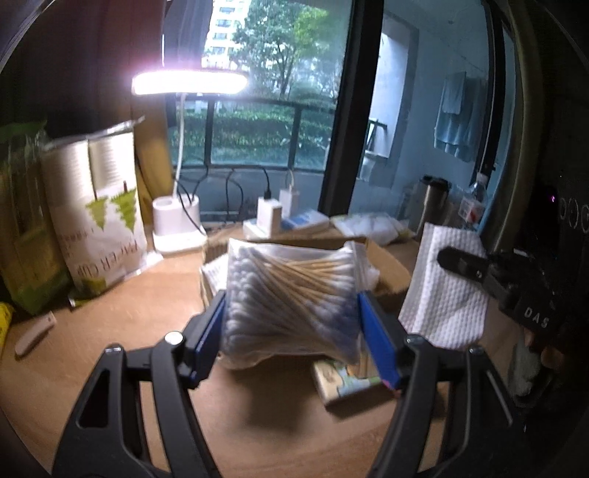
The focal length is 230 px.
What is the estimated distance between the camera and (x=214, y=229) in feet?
1.438

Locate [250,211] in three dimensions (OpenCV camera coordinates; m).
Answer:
(-0.114, -0.068, 0.595)

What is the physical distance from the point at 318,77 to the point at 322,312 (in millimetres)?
600

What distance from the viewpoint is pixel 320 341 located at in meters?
0.099

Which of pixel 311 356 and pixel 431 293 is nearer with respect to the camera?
pixel 431 293

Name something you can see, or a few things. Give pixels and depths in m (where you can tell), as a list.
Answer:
- lit desk lamp [189,81]: 0.206 m
- cardboard box [390,265]: 0.318 m
- tissue pack [346,379]: 0.185 m
- wooden desk [101,323]

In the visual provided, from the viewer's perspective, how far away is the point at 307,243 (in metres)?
0.331

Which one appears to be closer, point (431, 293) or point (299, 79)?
point (431, 293)

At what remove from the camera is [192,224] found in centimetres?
38.9

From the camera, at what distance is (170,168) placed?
1.197 ft

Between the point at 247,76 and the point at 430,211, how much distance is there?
50.0 cm

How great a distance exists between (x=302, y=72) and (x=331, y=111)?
139mm

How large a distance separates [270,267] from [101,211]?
24.9 centimetres

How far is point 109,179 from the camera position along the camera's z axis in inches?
8.26

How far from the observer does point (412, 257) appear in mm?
457

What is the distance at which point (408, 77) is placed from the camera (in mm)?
1549

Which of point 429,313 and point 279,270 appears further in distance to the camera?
point 429,313

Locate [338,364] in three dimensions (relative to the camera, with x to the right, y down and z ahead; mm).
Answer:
(47, 129, 200)
